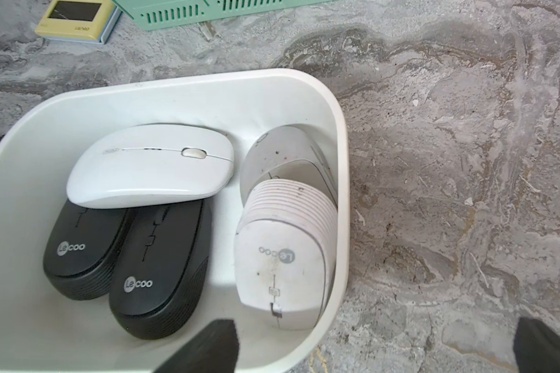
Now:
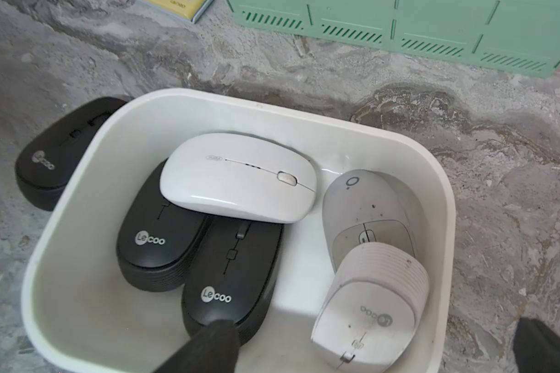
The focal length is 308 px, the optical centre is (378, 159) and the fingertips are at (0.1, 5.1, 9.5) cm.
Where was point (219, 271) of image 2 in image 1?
[139, 259]
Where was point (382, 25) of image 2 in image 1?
out of view
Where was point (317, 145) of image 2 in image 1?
[222, 114]
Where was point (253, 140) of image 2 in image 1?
[158, 127]
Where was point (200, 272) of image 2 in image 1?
[123, 265]
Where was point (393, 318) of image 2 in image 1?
[294, 251]
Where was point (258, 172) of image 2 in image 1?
[160, 153]
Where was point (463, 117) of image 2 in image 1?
[379, 46]
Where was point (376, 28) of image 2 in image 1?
out of view
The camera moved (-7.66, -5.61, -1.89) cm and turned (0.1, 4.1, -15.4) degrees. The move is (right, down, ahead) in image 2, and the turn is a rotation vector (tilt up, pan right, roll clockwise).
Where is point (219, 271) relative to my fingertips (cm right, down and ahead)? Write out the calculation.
In image 1: (139, 259)
Lens distortion: small
Without the rotation = (139, 259) rotated by (-0.1, -4.1, 15.4) degrees = (82, 192)
Shift in x = 82 - 219 = -137 px
Pixels from centre = 82 - 378 = -296 px
Depth = (focal length × move right - pixels from centre × move ahead) / shift = (308 × (-7.66) - (-296) × (-1.89)) / (-137) = (-2359.28 - 559.44) / (-137) = -2918.72 / (-137) = 21.3 cm
Right of the camera ≈ -10.9 cm
Down from the camera ≈ 7.2 cm
Offset = (right, down, depth) - fingertips = (-10.9, 7.2, 21.3) - (0.1, 5.1, 9.5) = (-11.0, 2.1, 11.8) cm
Would closing now pinch that exact spot? no
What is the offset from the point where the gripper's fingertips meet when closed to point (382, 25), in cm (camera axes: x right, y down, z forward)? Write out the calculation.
In image 1: out of view, so can't triangulate
Depth ≈ 29.0 cm
Right of the camera ≈ 0.4 cm
Down from the camera ≈ -11.8 cm
Offset = (right, down, depth) - fingertips = (0.4, -11.8, 29.0) - (0.1, 5.1, 9.5) = (0.3, -16.9, 19.5) cm
Would closing now pinch that exact spot? no
